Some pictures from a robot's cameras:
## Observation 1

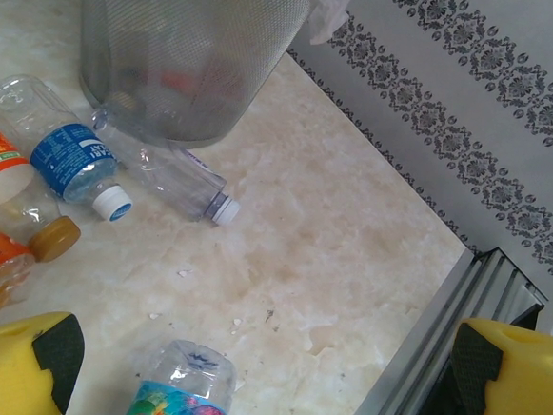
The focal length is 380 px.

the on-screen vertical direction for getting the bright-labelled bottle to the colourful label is up
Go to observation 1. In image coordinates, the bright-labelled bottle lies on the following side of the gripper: left.
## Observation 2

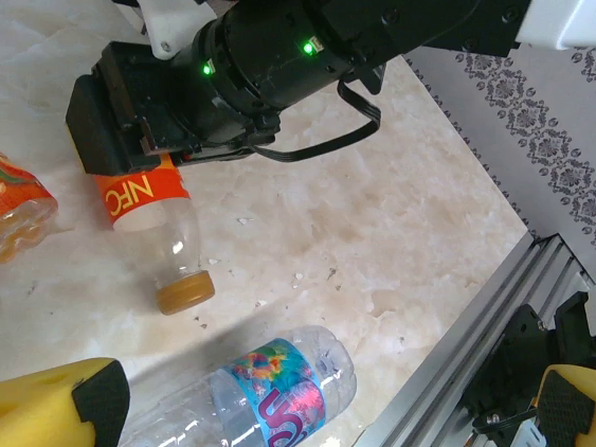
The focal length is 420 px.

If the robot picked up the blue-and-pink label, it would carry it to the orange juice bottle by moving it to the left in the frame.
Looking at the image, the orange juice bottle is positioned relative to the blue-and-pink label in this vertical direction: up.
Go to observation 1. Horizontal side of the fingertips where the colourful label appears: left
